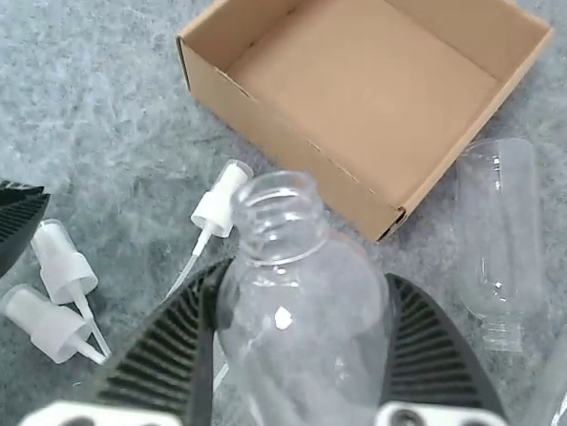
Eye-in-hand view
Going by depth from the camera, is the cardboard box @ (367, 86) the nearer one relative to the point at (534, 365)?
Nope.

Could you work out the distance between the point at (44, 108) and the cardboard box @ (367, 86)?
8.2 inches.

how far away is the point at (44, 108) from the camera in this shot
10.8 inches.

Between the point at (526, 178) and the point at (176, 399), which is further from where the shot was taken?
The point at (526, 178).

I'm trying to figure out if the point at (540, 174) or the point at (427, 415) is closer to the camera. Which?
The point at (427, 415).

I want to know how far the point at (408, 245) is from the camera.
9.9 inches.

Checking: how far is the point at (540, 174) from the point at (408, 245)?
4.1 inches.

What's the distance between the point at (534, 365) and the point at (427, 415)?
7.8 inches.

